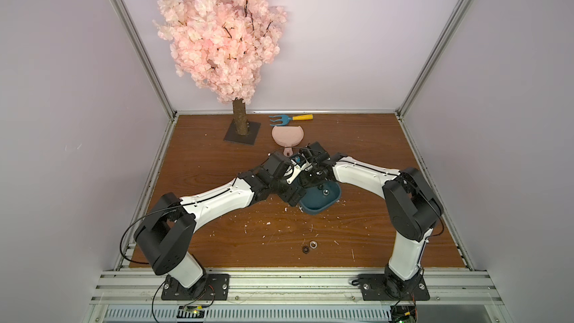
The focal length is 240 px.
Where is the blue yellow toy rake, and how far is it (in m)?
(283, 120), 1.193 m
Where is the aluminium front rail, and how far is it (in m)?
(249, 287), 0.767 m
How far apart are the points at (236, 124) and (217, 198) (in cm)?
59.7
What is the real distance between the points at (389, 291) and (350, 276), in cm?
11.7
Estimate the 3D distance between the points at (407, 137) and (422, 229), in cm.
79.1
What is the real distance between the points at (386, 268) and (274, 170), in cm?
41.4
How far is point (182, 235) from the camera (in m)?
0.435
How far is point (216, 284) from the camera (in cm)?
75.4
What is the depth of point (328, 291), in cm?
74.5
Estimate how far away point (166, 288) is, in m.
0.749
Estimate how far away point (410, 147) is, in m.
1.113
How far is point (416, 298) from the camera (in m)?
0.723
